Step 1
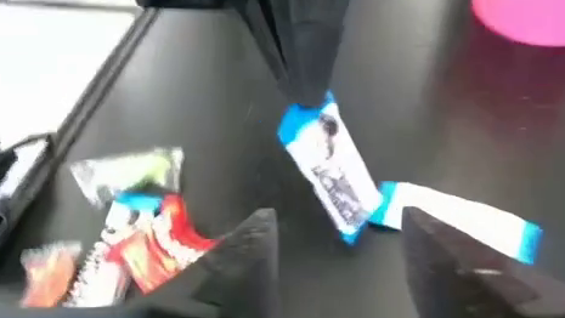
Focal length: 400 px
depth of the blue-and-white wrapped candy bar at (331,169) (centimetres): 18
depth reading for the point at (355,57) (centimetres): 34
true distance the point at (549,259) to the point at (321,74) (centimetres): 18
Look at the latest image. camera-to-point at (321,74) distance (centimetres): 16
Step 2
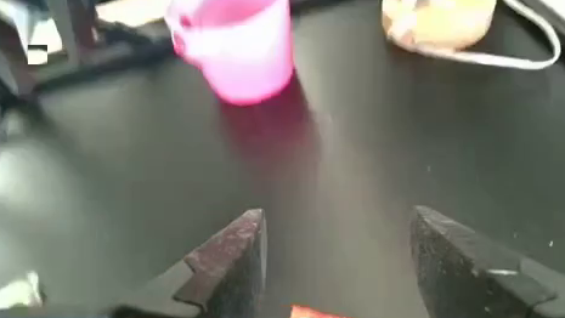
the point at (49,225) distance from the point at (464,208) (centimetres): 43
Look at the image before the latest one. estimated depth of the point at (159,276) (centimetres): 21
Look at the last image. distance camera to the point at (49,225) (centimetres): 44
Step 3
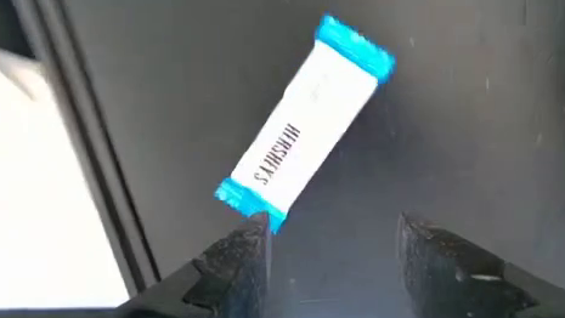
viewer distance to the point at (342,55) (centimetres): 17
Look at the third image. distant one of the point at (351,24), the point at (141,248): point at (141,248)
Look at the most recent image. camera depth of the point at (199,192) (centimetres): 20
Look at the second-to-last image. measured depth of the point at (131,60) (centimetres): 60
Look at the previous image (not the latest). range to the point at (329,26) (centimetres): 56
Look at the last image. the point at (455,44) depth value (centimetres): 16
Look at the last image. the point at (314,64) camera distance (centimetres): 17
